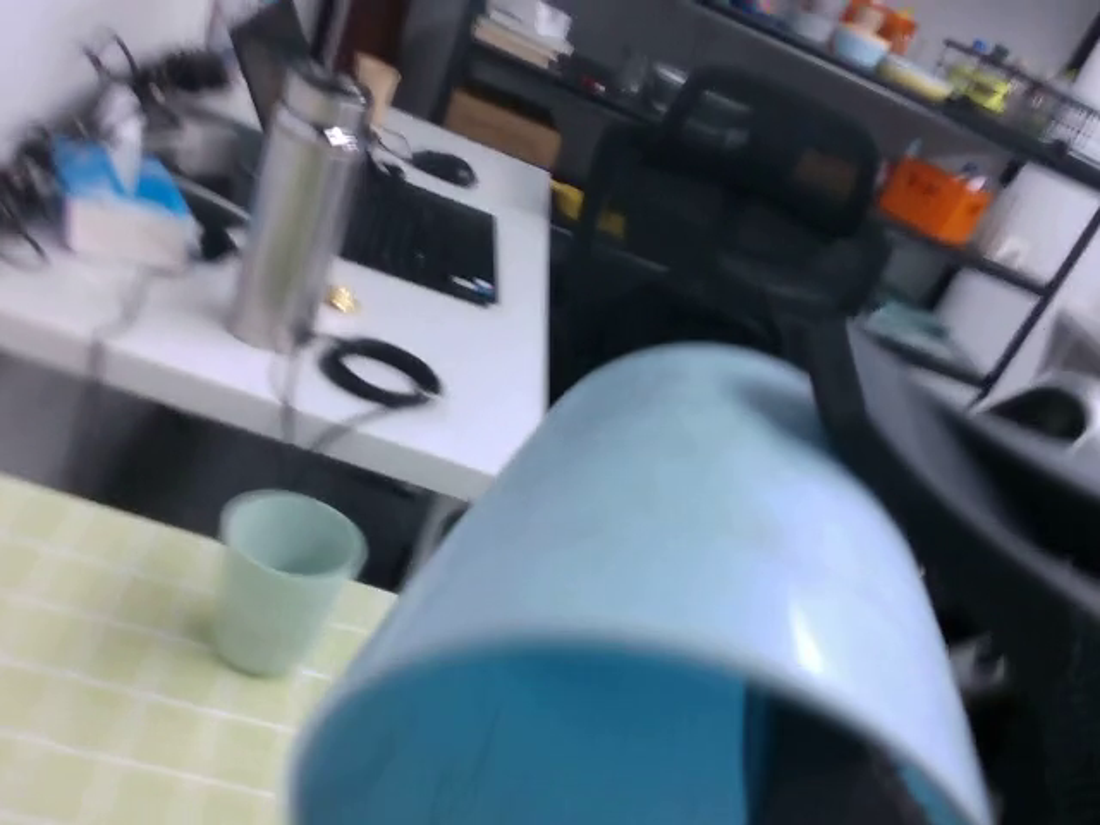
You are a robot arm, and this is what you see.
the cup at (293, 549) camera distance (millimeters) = 700
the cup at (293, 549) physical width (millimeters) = 72
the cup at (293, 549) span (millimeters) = 114
